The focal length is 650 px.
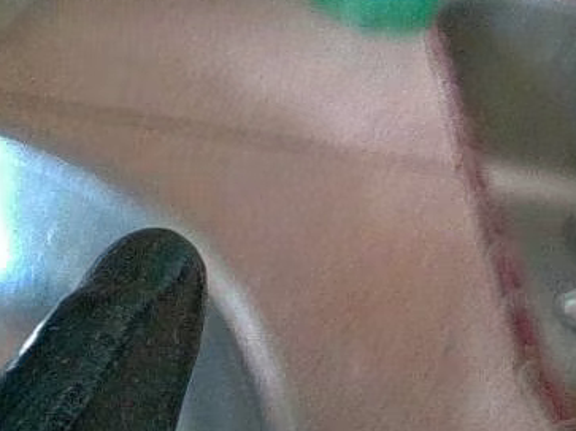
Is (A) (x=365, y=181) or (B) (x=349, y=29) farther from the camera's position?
(B) (x=349, y=29)

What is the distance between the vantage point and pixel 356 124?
224mm

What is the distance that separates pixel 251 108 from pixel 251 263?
0.222 feet

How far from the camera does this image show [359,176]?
20.5cm

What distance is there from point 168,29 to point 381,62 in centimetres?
8.1

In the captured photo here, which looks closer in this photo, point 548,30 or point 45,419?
point 45,419

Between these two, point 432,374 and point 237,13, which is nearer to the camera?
point 432,374

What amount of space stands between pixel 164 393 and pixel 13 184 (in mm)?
91

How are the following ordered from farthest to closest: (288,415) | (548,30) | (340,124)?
(548,30), (340,124), (288,415)

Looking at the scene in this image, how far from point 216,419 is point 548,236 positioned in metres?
0.339

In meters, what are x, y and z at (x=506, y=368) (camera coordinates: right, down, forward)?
(0.057, 0.040, 0.162)

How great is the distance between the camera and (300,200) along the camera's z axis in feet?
0.633

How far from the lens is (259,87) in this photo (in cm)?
22.8

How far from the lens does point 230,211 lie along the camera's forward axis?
0.607 feet

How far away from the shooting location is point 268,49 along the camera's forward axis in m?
0.245

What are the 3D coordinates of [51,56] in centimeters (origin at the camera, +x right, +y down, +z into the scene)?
(-7.6, -5.1, 21.9)

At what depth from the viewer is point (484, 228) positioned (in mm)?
199

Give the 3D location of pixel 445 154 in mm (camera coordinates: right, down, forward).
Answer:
(55, -21, 222)

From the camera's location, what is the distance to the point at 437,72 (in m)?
0.257

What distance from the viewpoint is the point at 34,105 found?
202 millimetres

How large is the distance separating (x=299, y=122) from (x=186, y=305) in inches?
5.31

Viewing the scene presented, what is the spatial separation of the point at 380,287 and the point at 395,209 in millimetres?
32

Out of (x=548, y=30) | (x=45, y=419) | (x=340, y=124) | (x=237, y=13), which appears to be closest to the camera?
(x=45, y=419)
